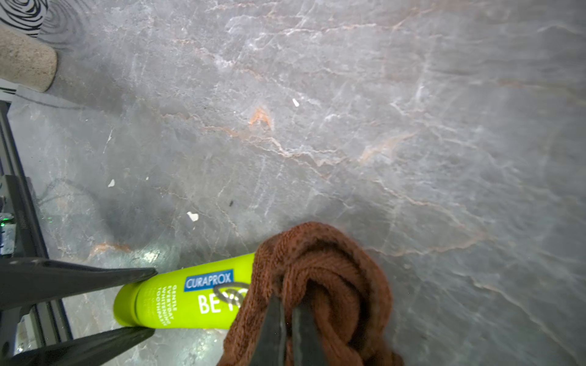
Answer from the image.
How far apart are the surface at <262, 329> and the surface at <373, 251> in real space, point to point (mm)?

About 60 mm

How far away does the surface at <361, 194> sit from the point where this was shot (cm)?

About 10.5 cm

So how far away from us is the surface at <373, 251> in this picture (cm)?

About 10.0 cm

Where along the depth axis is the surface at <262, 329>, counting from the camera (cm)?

About 7.4 cm

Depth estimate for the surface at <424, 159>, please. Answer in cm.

About 9.5 cm

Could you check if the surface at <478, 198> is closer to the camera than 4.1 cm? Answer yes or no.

No

